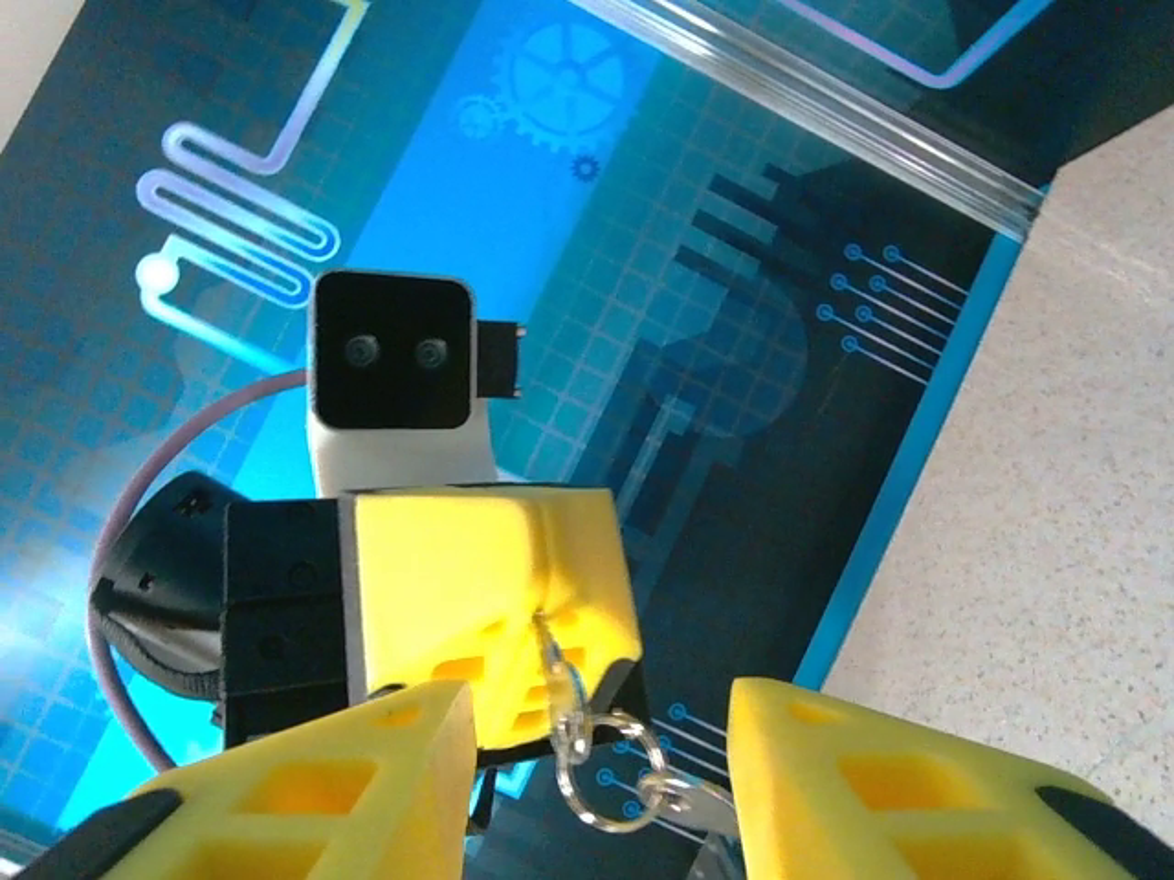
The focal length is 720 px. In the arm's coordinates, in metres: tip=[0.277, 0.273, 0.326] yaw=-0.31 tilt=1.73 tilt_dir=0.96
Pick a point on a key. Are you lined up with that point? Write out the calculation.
Key: at (553, 662)
Going straight down, the gripper lands: right of the picture
Error right in the picture ≈ -0.011 m
Error up in the picture ≈ 0.033 m
Picture right, in the arm's axes = (cos(yaw), sin(yaw)) = (cos(-0.31), sin(-0.31)) = (0.952, -0.305)
Picture up, in the arm's axes = (-sin(yaw), cos(yaw)) = (0.305, 0.952)
Move = error right × picture right + error up × picture up = -0.011 × (0.952, -0.305) + 0.033 × (0.305, 0.952) = (0.000, 0.035) m
New position = tip + move = (0.277, 0.273) + (0.000, 0.035) = (0.277, 0.308) m
Length of the move = √(0.000² + 0.035²) = 0.035 m
Lined up (within 0.02 m)? 0.035 ≥ 0.02, so no
